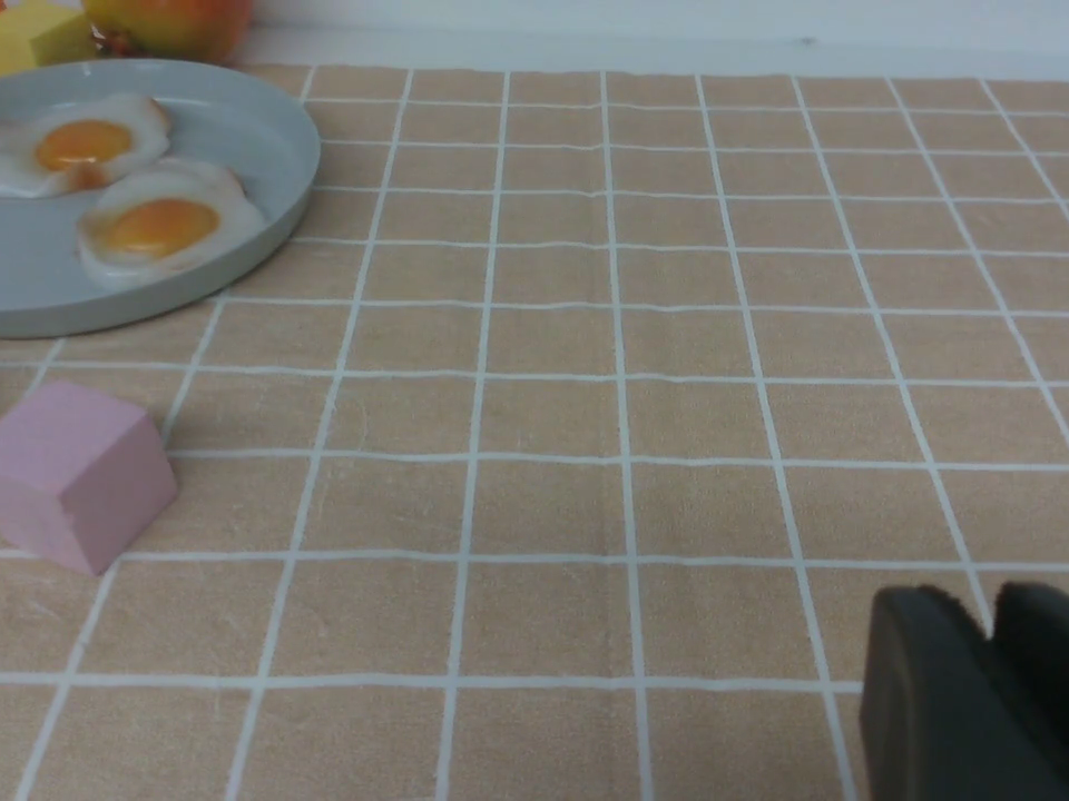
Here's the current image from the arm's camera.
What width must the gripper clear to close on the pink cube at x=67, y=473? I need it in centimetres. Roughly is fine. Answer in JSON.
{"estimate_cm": 5}

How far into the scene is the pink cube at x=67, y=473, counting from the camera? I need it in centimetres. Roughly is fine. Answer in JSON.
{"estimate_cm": 26}

